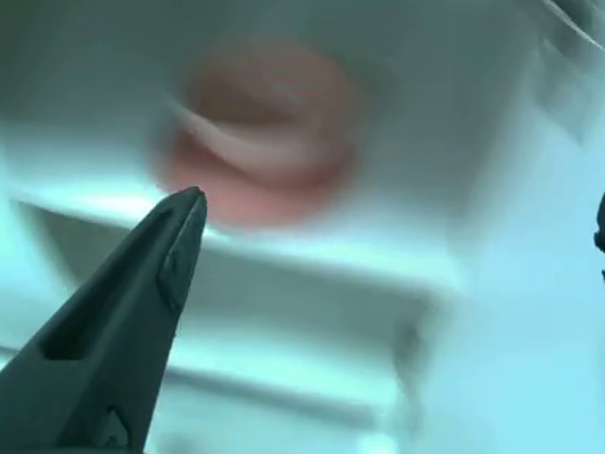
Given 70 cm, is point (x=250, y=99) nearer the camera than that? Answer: Yes
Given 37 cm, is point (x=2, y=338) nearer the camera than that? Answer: No
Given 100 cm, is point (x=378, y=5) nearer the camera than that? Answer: Yes
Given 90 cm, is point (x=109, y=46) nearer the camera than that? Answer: Yes
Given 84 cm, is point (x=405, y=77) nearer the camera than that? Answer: Yes
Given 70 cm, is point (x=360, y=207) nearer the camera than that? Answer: Yes
